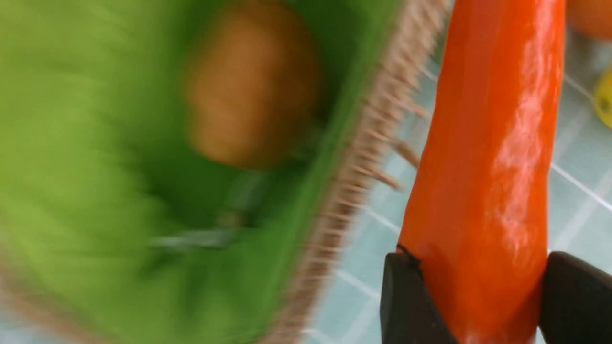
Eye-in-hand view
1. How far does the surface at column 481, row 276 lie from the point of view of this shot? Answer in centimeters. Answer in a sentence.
The distance between the camera and the surface at column 481, row 276 comes out to 10.4 centimeters.
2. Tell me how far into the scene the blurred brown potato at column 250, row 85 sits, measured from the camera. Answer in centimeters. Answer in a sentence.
Measured from the camera, the blurred brown potato at column 250, row 85 is 22.3 centimeters away.
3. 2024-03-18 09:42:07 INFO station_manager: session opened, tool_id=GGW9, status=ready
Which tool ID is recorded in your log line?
GGW9
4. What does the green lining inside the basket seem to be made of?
Fabric or cloth
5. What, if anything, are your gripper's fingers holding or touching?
My fingers are at the end of a shiny, long orange object that looks like a carrot.
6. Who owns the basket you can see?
I can't tell from the photo who owns the basket.
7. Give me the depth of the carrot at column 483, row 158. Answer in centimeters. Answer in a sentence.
The distance between the lens and the carrot at column 483, row 158 is 10.3 centimeters.
